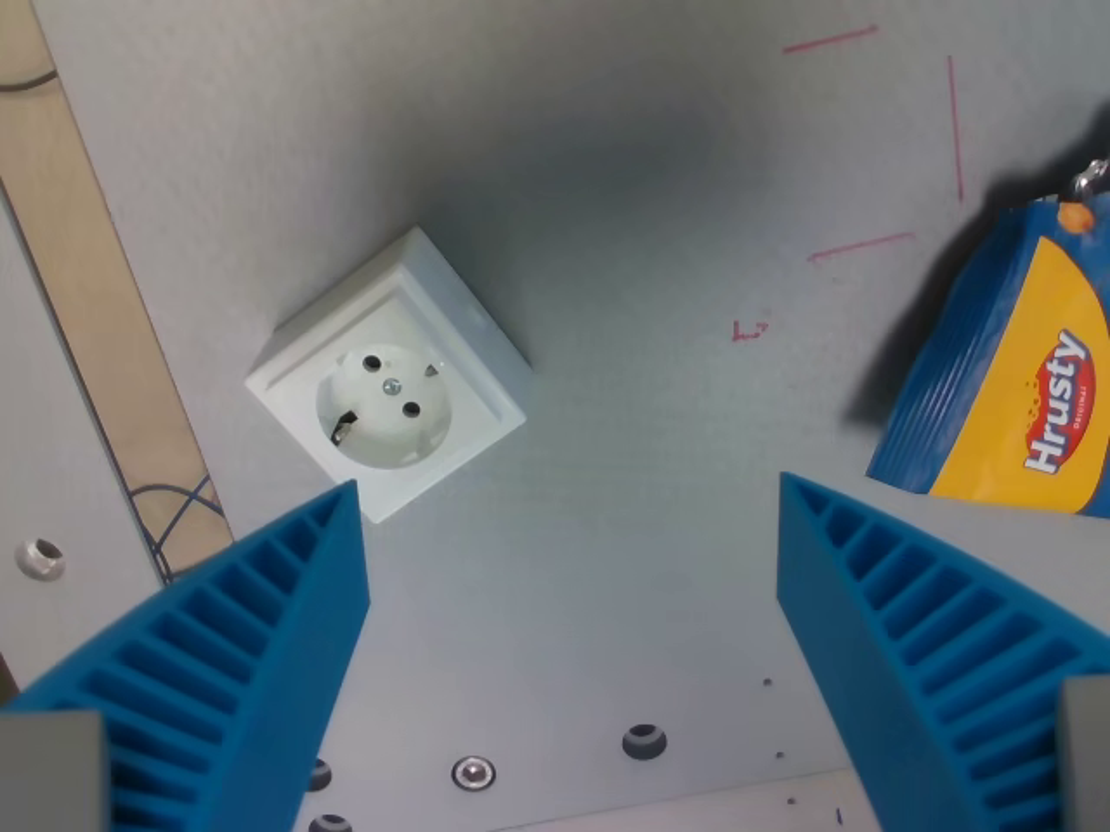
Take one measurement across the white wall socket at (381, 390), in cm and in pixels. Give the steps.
Real size ≈ 7.2 cm
Edges: (306, 448), (485, 311)
Size in the image = √((485 − 306)² + (448 − 311)²) = 225 px
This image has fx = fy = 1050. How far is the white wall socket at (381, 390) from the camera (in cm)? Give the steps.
Distance from the camera = focal length × real size ÷ size in the image = 1050 × 7.2 ÷ 225 = 33.6 cm
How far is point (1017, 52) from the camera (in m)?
0.324
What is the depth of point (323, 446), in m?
0.317
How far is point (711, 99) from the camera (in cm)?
32.7
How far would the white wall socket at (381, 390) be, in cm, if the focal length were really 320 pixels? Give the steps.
Distance from the camera = focal length × real size ÷ size in the image = 320 × 7.2 ÷ 225 = 10.2 cm
